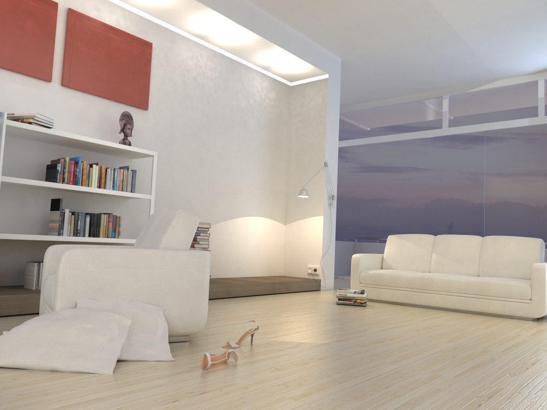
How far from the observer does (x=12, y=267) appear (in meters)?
4.30

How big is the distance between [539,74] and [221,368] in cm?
753

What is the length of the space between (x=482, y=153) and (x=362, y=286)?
9.46 m

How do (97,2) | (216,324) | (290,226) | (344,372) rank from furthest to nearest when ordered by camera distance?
(290,226) > (97,2) > (216,324) > (344,372)

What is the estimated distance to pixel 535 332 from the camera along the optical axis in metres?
3.96

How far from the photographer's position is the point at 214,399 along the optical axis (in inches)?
75.9

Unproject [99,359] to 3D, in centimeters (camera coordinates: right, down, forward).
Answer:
(-84, 74, 229)

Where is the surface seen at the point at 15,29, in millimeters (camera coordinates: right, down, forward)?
(-2355, -1608, 4329)

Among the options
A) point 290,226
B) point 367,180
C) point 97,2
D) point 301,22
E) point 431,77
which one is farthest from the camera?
point 367,180

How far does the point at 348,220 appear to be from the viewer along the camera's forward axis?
43.8ft

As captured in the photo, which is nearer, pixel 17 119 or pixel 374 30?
pixel 17 119

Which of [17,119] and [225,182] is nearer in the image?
[17,119]

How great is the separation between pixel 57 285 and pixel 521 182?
736 centimetres

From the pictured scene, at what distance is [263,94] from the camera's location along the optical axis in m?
7.07

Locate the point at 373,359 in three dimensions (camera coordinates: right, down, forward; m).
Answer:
(0.58, 0.90, 2.76)

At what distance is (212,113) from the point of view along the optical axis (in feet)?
20.5

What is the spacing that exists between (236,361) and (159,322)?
518mm

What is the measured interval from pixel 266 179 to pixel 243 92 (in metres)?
1.31

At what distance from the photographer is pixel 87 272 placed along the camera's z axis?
261 cm

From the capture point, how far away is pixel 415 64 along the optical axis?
753cm

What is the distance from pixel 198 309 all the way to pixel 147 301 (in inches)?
13.1

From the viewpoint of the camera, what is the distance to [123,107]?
5225 mm

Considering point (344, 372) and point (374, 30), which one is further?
point (374, 30)
